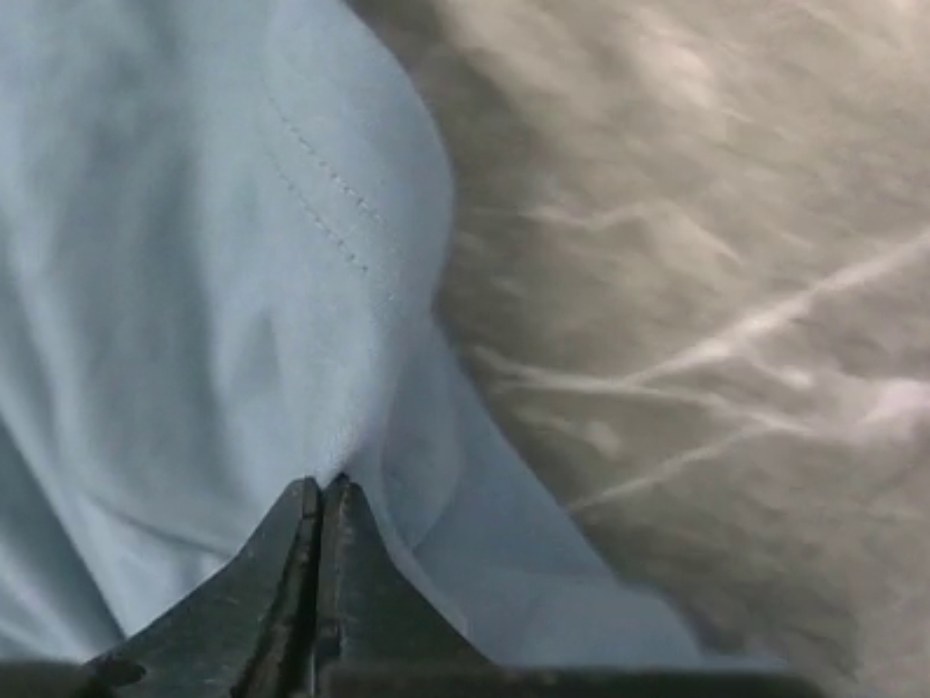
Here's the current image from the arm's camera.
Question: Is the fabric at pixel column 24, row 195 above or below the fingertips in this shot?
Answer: Above.

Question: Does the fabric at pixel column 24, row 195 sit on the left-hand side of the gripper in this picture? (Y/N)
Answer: Y.

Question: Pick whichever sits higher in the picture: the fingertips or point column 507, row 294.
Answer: Point column 507, row 294.

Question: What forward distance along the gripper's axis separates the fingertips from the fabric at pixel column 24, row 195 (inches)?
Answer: About 3.8 in.

